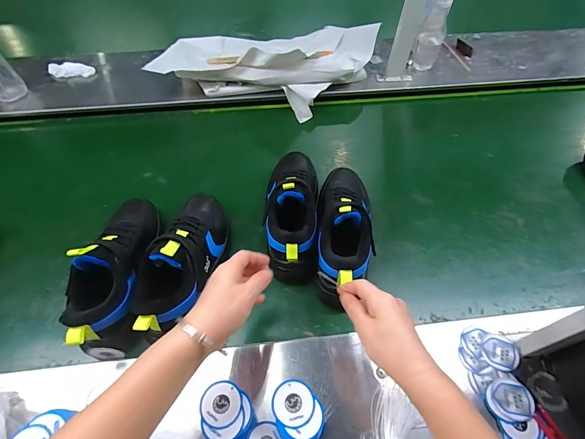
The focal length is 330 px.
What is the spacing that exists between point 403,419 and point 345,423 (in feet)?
0.232

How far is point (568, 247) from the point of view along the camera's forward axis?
592 millimetres

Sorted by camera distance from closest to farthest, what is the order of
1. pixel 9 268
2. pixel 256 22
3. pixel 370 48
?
pixel 9 268
pixel 370 48
pixel 256 22

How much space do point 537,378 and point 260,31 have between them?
2528 mm

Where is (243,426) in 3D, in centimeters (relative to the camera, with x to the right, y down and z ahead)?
(-5.6, 23.3, 37.0)

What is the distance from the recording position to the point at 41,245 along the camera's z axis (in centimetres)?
57.0

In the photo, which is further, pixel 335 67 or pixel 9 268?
pixel 335 67

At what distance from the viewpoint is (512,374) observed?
0.439 metres

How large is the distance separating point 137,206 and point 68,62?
0.505m

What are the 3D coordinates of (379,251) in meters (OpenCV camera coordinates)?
(0.154, 0.056, 0.585)

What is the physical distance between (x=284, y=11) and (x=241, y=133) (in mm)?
1939

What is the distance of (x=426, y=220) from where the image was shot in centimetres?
62.5

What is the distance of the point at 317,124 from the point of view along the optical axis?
768mm

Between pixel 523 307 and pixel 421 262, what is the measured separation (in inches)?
6.50

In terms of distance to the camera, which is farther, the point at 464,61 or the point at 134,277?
the point at 464,61

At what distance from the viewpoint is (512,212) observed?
0.626 metres

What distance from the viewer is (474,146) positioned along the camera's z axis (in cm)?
73.0

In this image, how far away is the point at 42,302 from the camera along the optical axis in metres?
0.527

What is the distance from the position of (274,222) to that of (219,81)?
42.3cm

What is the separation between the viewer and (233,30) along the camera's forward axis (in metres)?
2.365

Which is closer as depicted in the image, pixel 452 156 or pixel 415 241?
pixel 415 241

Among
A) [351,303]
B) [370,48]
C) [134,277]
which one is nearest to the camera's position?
[351,303]

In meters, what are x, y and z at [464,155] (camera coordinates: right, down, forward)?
(0.375, -0.139, 0.714)
